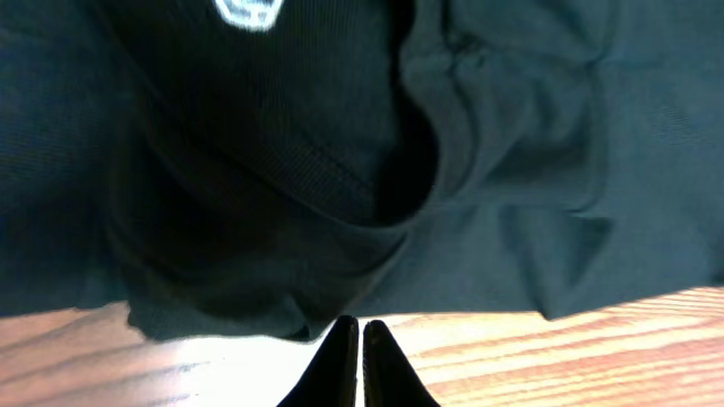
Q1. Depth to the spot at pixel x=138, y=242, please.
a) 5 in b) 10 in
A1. a

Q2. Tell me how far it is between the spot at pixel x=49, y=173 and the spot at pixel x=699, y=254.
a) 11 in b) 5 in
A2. a

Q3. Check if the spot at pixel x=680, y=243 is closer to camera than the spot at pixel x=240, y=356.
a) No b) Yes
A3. a

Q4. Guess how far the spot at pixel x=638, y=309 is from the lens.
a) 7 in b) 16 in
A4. a

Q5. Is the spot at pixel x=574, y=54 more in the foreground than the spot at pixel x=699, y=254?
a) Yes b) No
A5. a

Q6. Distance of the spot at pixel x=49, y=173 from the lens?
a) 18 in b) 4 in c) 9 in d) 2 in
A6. b

